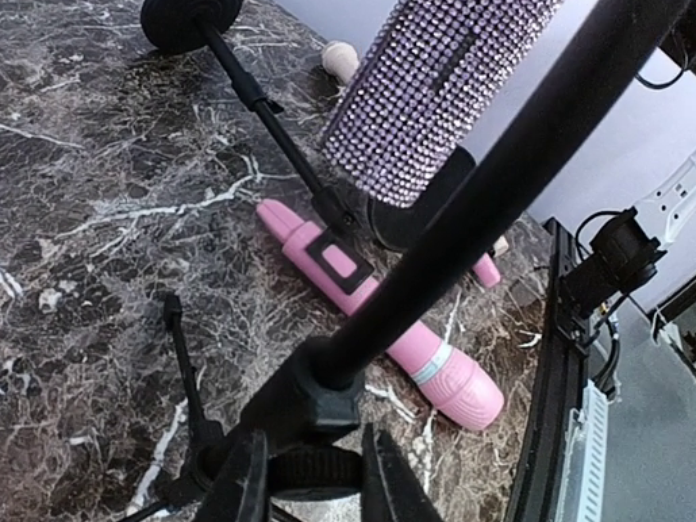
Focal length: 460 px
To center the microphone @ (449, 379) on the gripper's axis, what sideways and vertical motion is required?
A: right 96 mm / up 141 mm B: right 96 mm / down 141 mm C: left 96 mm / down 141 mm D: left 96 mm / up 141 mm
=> B
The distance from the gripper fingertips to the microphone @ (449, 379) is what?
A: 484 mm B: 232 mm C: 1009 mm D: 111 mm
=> B
